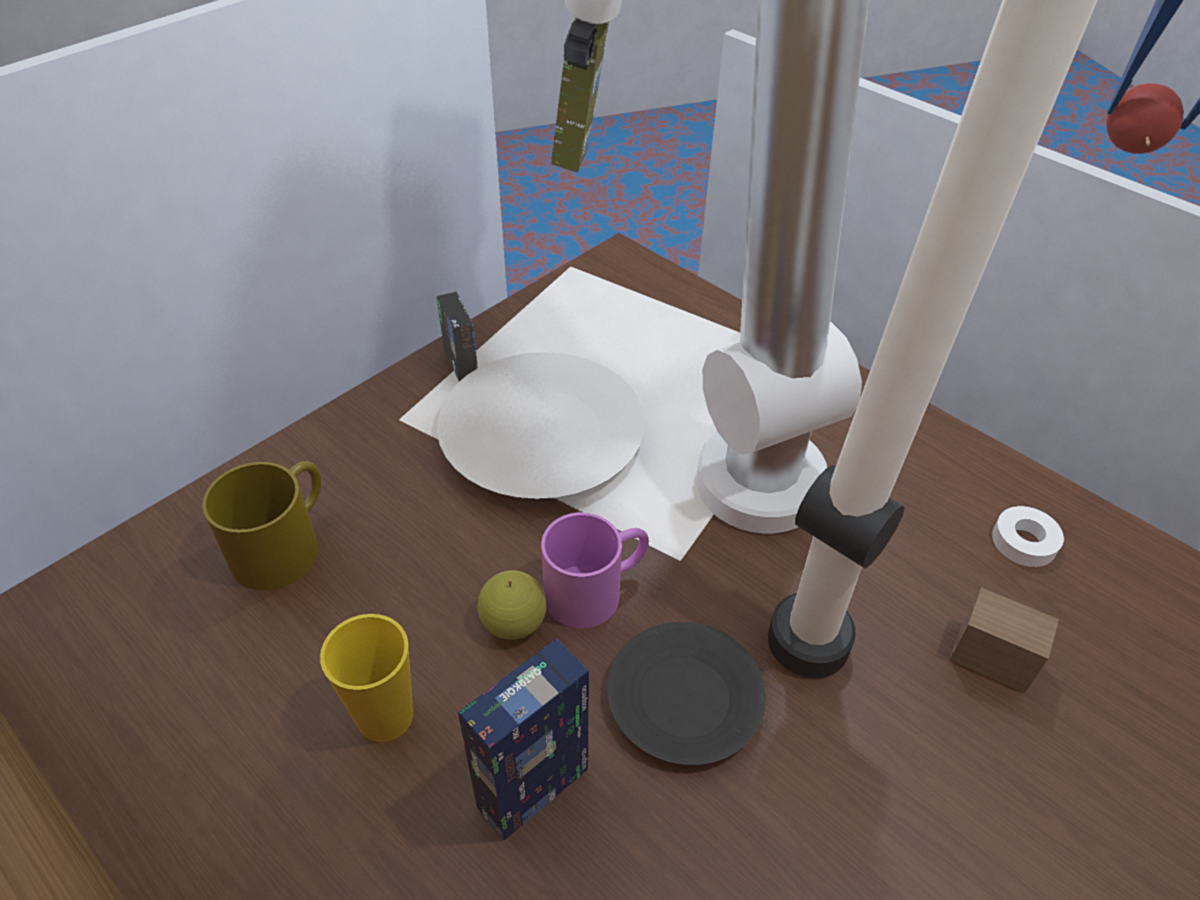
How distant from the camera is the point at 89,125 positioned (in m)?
1.038

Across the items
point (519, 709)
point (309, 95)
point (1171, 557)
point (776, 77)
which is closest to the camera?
point (519, 709)

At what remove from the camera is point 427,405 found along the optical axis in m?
1.127

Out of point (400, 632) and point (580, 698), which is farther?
point (400, 632)

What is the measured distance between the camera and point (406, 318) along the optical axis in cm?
156.2

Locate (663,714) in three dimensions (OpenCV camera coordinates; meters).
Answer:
(0.057, 0.239, 0.849)

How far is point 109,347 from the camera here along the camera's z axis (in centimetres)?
119.4

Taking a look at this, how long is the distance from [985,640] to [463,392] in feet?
2.051

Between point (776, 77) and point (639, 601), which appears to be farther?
point (639, 601)

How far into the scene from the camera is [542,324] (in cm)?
123.5

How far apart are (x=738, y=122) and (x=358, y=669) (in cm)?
99.5

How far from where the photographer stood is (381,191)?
1385 millimetres

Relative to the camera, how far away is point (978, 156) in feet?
1.796

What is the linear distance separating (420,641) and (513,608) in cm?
10.7

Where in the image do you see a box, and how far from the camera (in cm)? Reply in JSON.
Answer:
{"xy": [527, 737], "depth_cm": 68.7}

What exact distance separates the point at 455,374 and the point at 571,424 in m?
0.170

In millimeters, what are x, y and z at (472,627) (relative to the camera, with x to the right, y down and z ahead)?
(-124, 173, 914)

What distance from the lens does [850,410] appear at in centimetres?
92.6
